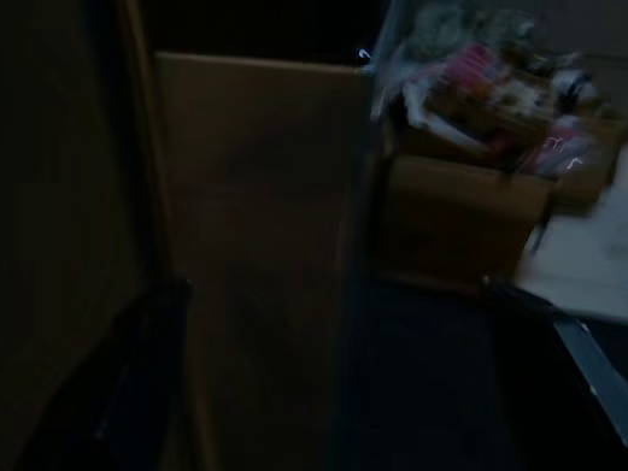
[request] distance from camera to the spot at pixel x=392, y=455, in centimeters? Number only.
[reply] 82.3
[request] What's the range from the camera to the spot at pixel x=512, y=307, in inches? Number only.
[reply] 3.6
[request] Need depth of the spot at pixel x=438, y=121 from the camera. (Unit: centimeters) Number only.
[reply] 100.0
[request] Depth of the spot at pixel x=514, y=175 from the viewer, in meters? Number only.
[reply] 0.971
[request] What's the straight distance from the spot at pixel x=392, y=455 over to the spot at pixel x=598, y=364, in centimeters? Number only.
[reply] 83.3
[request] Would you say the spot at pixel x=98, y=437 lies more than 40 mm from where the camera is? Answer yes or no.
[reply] yes
